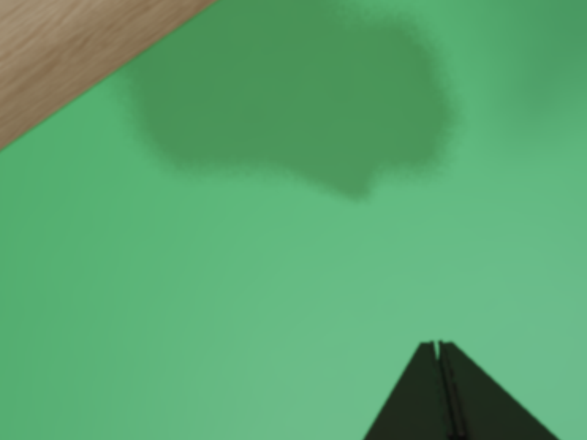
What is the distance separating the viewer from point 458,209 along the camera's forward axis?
0.182 metres

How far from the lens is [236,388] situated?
213 millimetres

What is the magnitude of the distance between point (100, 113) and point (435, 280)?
0.473 feet

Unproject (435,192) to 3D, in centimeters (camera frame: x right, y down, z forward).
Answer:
(5.2, -1.0, 18.3)

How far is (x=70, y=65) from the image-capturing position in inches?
39.38

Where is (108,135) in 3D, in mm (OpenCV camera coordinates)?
(-71, -34, 214)

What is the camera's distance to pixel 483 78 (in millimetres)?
173

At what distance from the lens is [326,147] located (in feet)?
0.629

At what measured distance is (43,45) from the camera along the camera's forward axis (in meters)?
1.009

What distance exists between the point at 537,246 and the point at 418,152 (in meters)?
0.054

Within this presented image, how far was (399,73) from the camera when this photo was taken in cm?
18.1

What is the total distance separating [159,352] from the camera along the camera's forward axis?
0.220 meters

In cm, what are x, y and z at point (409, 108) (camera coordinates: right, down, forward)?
(4.2, -4.0, 18.2)

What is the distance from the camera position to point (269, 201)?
200 millimetres
